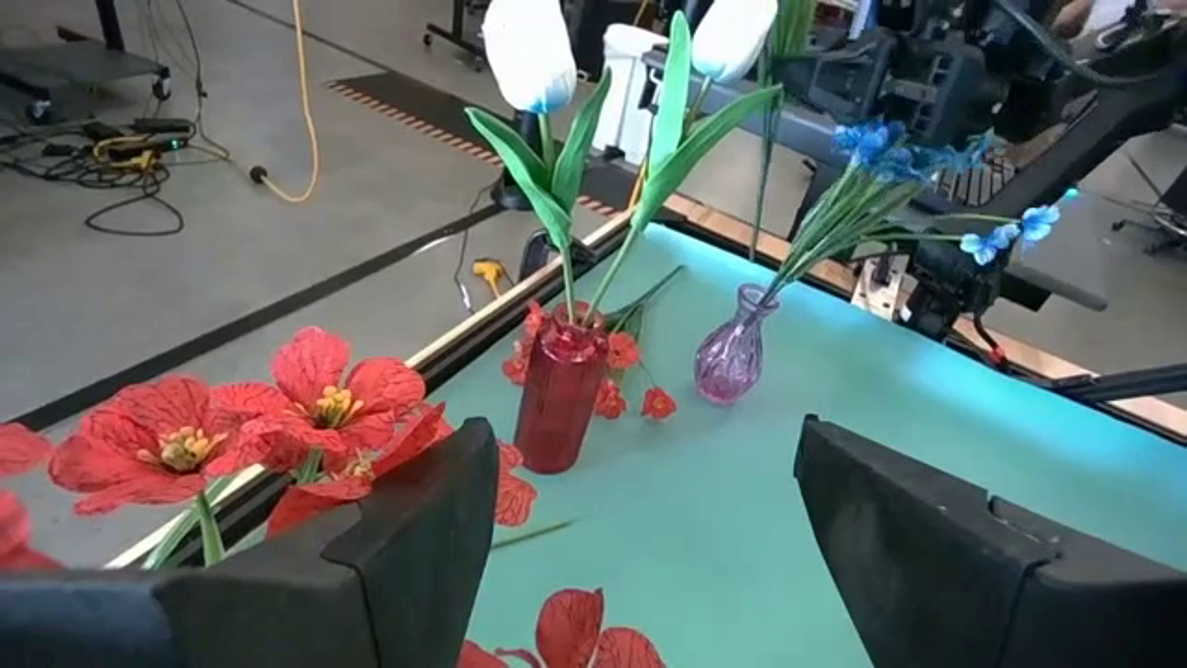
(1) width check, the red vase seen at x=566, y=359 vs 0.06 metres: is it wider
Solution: no
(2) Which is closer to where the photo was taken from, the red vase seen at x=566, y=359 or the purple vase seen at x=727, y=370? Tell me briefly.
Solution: The red vase is closer to the camera.
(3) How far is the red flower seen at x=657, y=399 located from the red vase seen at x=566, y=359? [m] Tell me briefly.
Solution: Somewhere around 0.142 metres.
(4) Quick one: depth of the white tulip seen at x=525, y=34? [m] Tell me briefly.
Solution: I'd estimate 0.220 metres.
